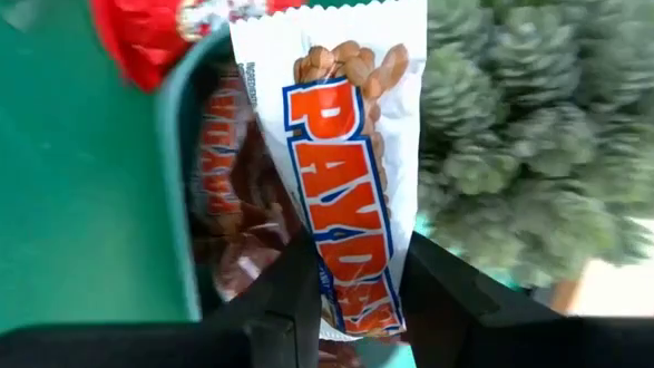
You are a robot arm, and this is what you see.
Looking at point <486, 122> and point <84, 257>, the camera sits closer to point <486, 122>.
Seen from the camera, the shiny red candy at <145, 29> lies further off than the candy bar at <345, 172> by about 4.0 cm.
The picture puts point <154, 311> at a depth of 16.0 cm.
